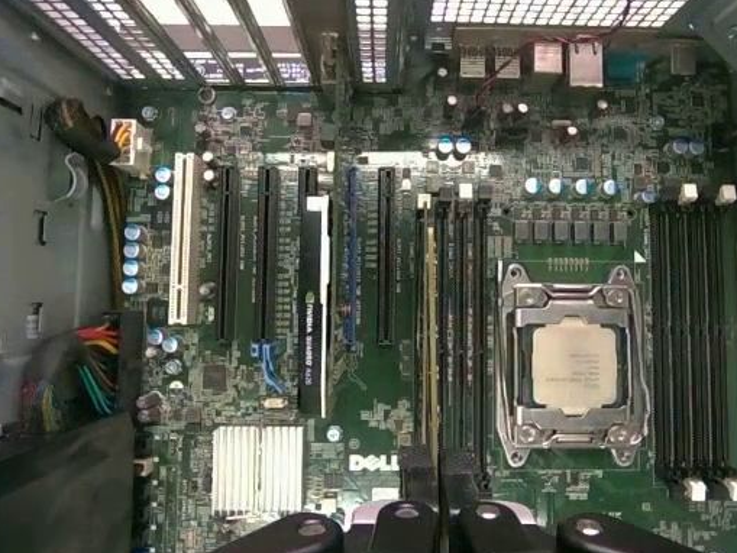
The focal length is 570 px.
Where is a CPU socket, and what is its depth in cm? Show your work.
Position in the image: (574, 369)
Endpoints: (570, 286), (572, 448)
Span in the image = sqrt((572 - 570)^2 + (448 - 286)^2) = 162 px
Actual span: about 8.2 cm
Depth = focal length * actual span / span in the image = 570 * 8.2 / 162 = 28.9 cm
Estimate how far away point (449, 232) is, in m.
0.299
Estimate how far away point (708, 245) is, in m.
0.300
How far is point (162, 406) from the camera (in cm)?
28.9
